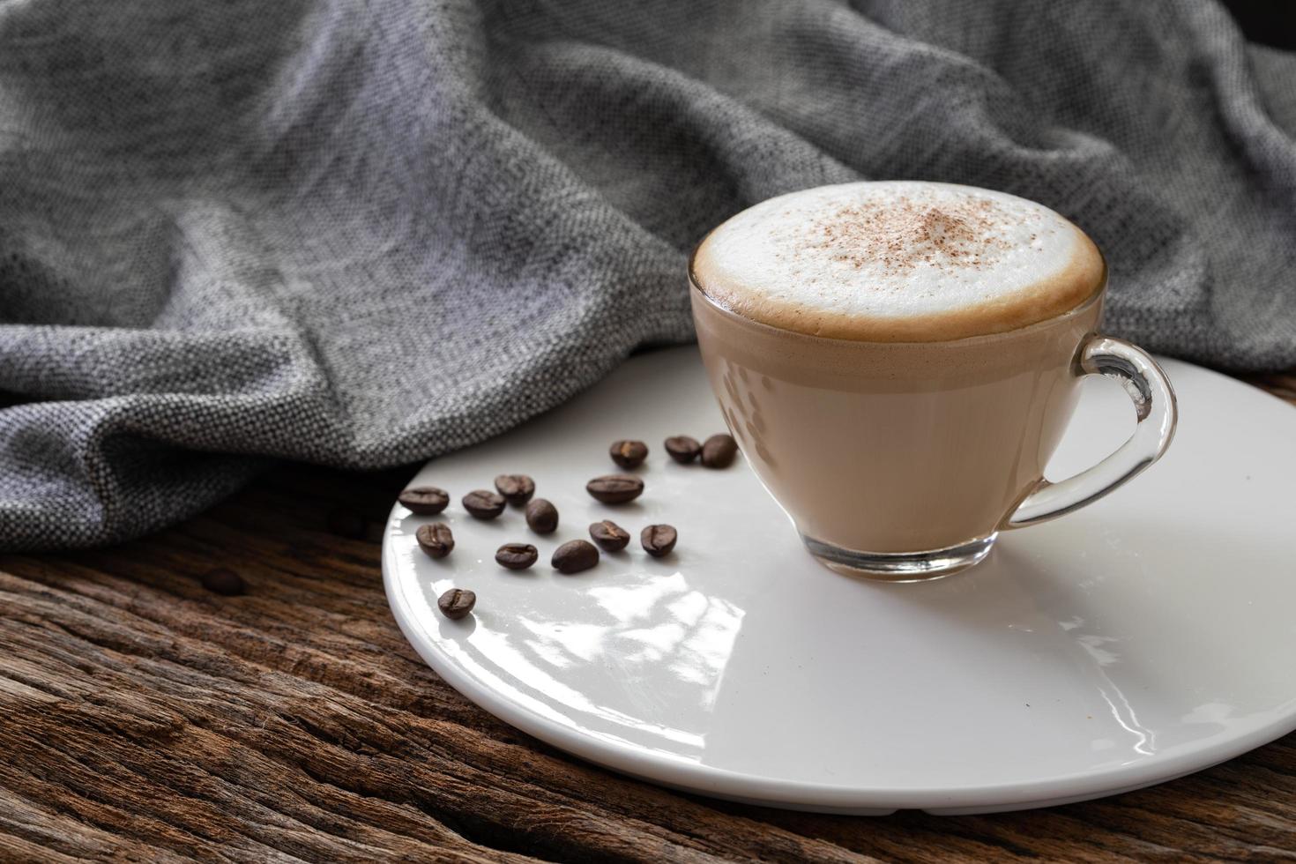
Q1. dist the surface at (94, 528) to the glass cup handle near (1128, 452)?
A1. 10.7 in

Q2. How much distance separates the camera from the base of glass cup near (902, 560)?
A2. 19.3 in

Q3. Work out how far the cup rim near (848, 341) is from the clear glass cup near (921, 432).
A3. 1.1 in

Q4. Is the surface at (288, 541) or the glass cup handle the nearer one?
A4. The glass cup handle

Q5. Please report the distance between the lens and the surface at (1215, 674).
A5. 17.5 in

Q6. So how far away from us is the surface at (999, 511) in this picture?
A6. 19.0 in

